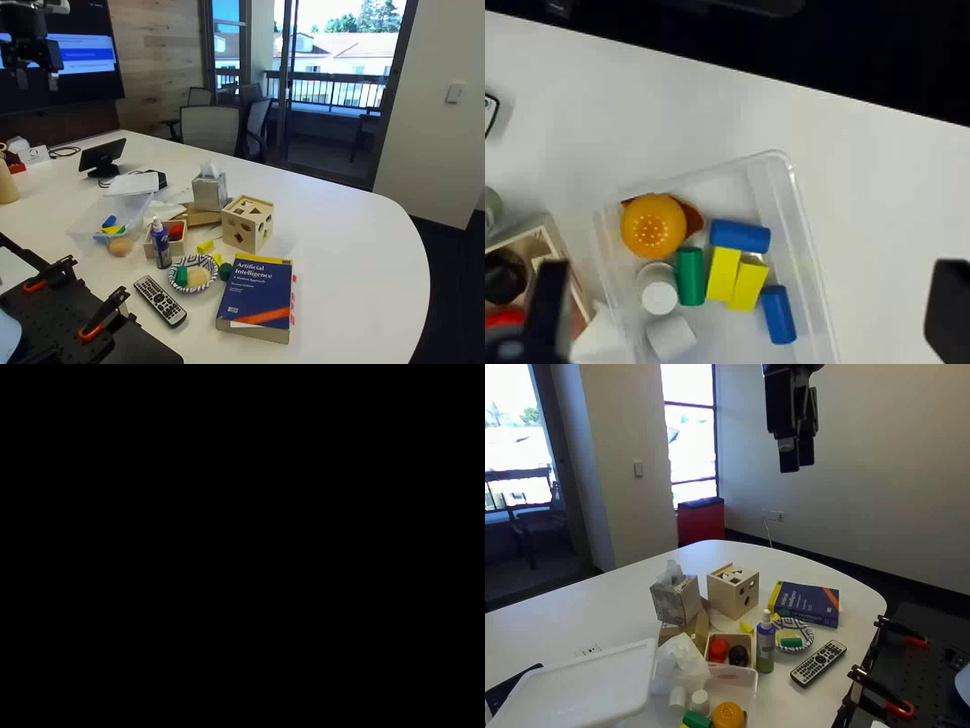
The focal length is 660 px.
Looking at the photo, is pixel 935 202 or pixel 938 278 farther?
pixel 935 202

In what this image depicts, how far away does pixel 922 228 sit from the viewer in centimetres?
79.1

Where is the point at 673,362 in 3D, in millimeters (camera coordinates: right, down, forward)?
(-64, 212, 768)

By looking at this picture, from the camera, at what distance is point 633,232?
70.6cm

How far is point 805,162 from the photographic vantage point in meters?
0.754

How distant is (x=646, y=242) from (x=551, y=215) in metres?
0.111

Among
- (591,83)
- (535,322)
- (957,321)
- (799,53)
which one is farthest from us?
(799,53)

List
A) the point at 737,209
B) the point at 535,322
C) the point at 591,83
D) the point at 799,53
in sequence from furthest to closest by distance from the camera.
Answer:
the point at 799,53 → the point at 737,209 → the point at 591,83 → the point at 535,322

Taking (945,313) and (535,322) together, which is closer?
(535,322)

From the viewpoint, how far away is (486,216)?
0.628 metres

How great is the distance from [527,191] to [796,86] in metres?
0.313

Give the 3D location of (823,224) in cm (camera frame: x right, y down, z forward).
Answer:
(10.6, 4.8, 76.9)

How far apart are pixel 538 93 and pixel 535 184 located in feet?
0.325

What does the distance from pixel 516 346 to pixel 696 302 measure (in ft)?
2.085

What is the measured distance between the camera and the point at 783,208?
29.79 inches

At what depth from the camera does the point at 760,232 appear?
738mm

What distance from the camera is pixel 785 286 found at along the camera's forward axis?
2.545 feet

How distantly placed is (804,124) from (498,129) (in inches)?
13.02

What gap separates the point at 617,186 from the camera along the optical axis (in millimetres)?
721

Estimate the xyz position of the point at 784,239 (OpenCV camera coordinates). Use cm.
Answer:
(6.2, 6.6, 76.8)

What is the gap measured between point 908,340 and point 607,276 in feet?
1.189

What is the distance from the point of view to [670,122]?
28.31 inches
